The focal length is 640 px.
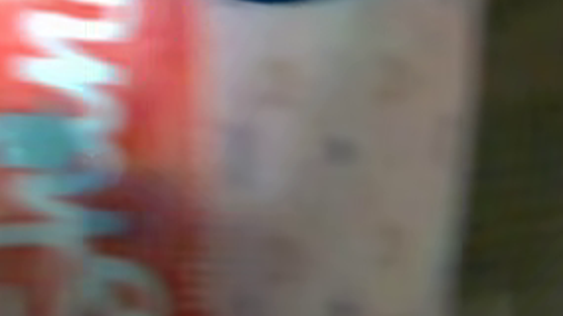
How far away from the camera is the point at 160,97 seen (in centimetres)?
4.7

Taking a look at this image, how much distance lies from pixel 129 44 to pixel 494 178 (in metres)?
0.080

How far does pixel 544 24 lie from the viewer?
0.108 meters

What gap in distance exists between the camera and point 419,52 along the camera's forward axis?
51 millimetres

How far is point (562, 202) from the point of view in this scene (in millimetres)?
112

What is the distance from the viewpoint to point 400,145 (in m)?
0.051

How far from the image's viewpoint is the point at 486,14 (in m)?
0.108

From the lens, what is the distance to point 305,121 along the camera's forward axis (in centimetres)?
4.9

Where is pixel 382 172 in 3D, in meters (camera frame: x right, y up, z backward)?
(0.008, -0.001, -0.050)

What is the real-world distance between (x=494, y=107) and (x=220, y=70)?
7.3 cm

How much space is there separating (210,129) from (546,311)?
8.8 cm

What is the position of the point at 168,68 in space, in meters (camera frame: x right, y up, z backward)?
(-0.008, 0.007, -0.047)

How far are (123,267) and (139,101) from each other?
13 millimetres

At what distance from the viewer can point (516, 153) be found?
11.0 centimetres

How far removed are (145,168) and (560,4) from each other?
0.085 metres

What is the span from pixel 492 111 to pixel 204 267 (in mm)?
75

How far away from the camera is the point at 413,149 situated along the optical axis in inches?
2.01

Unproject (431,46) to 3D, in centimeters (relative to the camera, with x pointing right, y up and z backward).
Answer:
(1.1, 0.8, -5.1)
